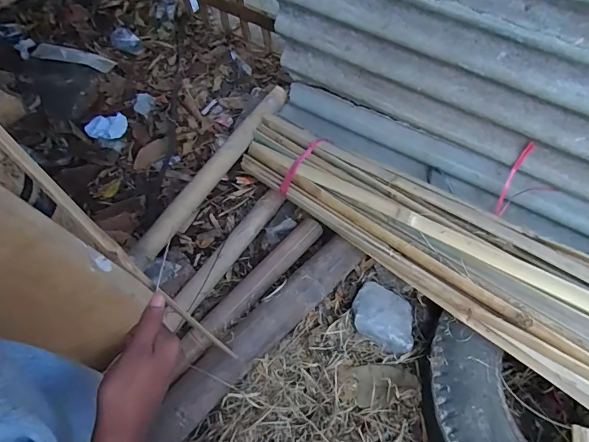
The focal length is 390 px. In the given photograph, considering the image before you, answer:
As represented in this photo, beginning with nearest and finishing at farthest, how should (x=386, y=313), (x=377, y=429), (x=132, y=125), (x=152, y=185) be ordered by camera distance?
(x=377, y=429) < (x=386, y=313) < (x=152, y=185) < (x=132, y=125)

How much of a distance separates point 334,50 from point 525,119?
1.299ft

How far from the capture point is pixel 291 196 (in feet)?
2.78

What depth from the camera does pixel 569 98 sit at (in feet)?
1.97

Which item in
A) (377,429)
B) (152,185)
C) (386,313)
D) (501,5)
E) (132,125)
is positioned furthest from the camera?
(132,125)

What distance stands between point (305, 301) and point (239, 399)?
0.21 meters

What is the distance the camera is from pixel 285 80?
1.17 metres

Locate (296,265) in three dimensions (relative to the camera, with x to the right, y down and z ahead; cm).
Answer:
(0.6, 9.7, 85.0)

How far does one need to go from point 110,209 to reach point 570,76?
955 millimetres

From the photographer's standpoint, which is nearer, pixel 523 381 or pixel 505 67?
pixel 505 67

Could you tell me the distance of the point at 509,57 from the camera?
0.63m

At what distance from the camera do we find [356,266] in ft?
2.81

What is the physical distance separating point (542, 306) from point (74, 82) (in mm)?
1226

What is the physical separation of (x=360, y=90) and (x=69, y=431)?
75.6 cm

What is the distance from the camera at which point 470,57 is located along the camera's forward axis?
661 mm

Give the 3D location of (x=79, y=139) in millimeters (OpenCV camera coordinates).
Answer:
(-557, -213, 1064)

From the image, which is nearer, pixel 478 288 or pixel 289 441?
pixel 478 288

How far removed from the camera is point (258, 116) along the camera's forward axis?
0.92 m

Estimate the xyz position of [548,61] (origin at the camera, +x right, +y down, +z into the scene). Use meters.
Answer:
(0.411, -0.259, 0.601)

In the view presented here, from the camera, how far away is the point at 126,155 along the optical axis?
41.43 inches

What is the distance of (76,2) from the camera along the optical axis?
4.110 feet

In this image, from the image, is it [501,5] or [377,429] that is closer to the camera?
[501,5]

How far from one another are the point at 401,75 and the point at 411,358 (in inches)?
21.82
